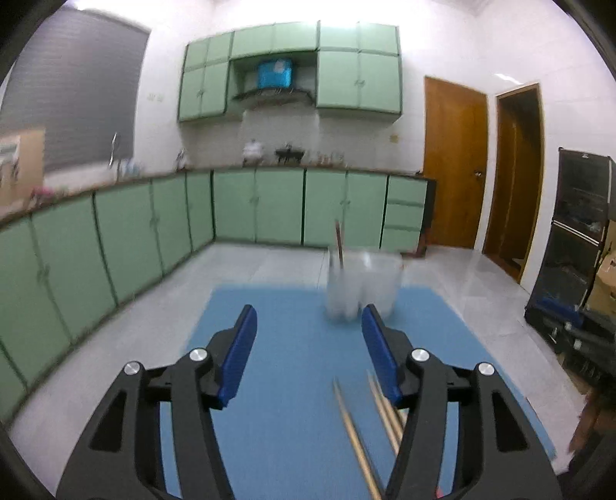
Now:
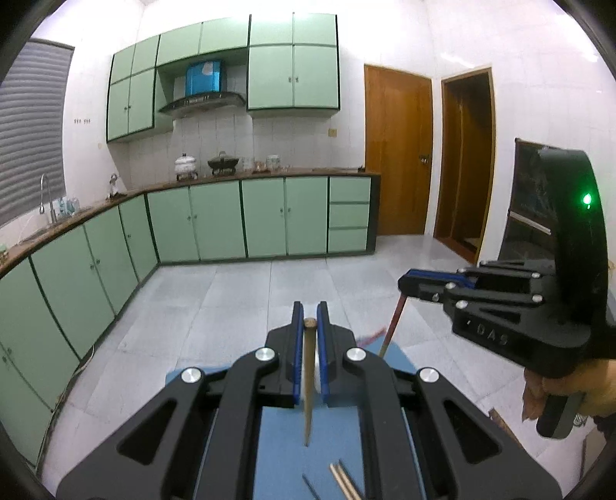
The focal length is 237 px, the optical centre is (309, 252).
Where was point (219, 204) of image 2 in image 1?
[282, 190]
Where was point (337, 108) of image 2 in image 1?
[399, 113]
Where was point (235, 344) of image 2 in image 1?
hidden
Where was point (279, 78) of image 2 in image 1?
[346, 80]
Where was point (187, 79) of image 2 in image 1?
[259, 74]
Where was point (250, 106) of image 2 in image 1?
[319, 103]
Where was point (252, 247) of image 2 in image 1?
[308, 234]
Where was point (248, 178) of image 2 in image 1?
[313, 169]
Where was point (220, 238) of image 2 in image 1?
[278, 222]
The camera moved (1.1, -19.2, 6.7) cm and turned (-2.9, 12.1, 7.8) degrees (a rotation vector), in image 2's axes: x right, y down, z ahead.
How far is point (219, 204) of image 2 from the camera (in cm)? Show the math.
Same point in image 1: (282, 190)
Lens distortion: too large to triangulate
Depth: about 188.6 cm
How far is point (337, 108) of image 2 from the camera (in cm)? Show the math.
Same point in image 1: (399, 113)
Lens distortion: too large to triangulate
Depth: about 175.5 cm
